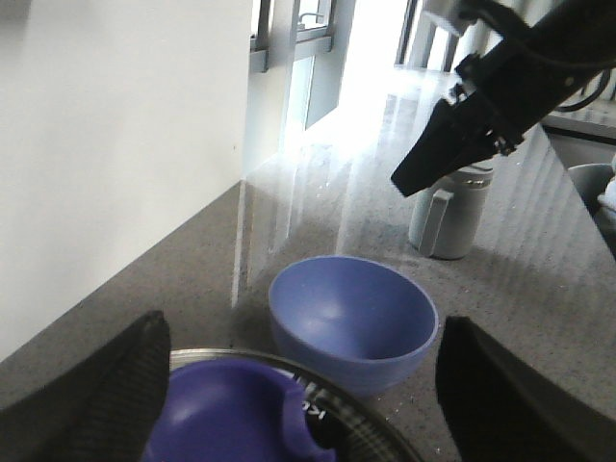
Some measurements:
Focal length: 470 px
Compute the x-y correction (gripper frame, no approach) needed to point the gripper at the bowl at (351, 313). 4.7 centimetres to the right, 18.6 centimetres down.
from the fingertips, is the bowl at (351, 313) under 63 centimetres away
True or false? True.
